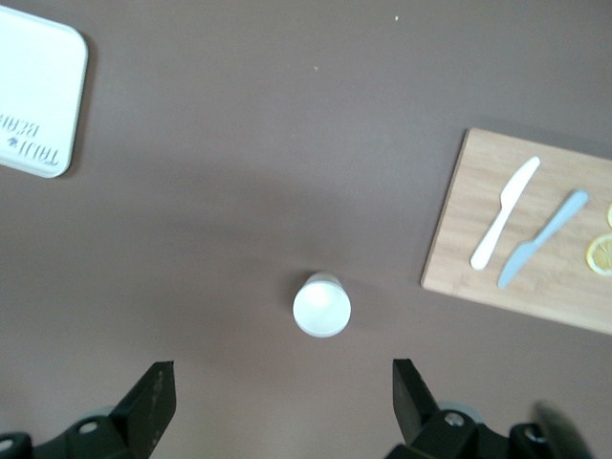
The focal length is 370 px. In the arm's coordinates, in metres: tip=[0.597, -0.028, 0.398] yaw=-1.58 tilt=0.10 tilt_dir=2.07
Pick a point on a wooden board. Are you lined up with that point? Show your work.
Wooden board: pixel (459, 229)
Where the gripper would land: (320, 227)
Error right in the picture: about 0.201 m
Error up in the picture: about -0.003 m
Picture right, in the arm's axes = (cos(yaw), sin(yaw)) = (cos(-1.58), sin(-1.58)) = (-0.009, -1.000)
Picture up, in the arm's axes = (-sin(yaw), cos(yaw)) = (1.000, -0.009)
Move = error right * picture right + error up * picture up = 0.201 * (-0.009, -1.000) + (-0.003) * (1.000, -0.009) = (-0.005, -0.201) m
Goal = tip + move = (0.597, -0.028) + (-0.005, -0.201) = (0.592, -0.229) m
Length of the move = sqrt((-0.005)^2 + (-0.201)^2) = 0.201 m
Lined up (within 0.02 m)? 0.201 >= 0.02, so no
